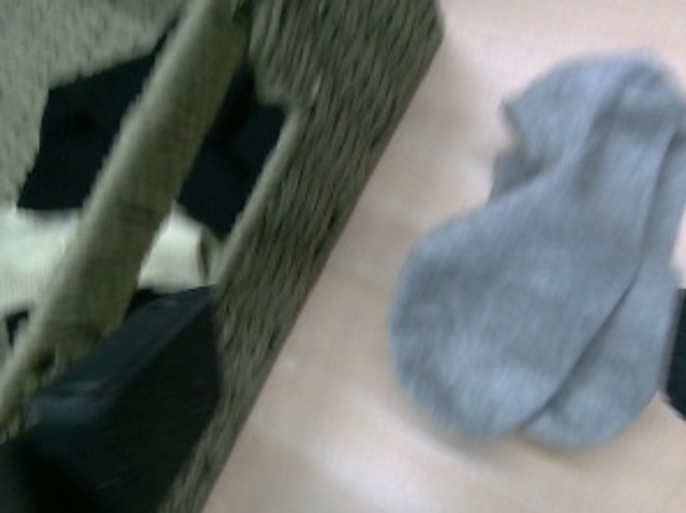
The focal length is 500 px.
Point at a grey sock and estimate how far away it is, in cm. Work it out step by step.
Pixel: (518, 276)
Endpoints: (428, 409), (652, 70)
Size in the image = √((652 − 428)² + (409 − 70)²) = 406 px
Physical size ≈ 14.7 cm
Distance from the camera = focal length × physical size ÷ size in the image = 500 × 14.7 ÷ 406 = 18.1 cm
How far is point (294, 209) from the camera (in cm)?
18.0
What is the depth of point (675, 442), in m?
0.18
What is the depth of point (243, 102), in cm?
22.9
